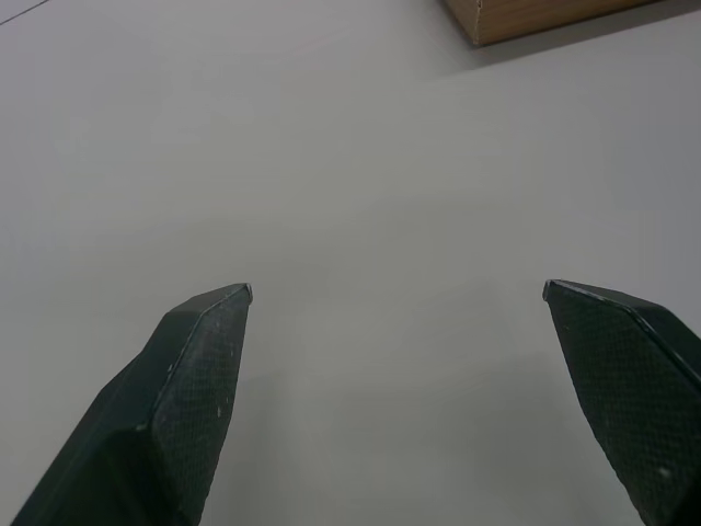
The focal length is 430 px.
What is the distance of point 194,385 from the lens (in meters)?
0.067

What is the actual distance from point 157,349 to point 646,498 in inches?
3.14

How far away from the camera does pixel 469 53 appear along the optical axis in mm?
185

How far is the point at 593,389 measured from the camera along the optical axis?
8.2 cm

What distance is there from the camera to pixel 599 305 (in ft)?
0.258

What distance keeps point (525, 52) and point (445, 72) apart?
0.036m

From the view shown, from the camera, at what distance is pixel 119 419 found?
5.6 centimetres

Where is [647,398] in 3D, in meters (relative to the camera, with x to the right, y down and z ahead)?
(0.047, 0.021, 0.067)

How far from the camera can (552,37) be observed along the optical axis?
0.183 metres

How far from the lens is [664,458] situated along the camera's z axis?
0.064 metres

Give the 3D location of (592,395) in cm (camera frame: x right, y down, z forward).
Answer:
(4.6, 2.5, 8.2)

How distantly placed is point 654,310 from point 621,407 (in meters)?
0.017

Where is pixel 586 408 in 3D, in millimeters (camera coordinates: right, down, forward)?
(46, 28, 84)

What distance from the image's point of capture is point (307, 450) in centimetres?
9.8

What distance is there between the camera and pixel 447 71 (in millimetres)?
180
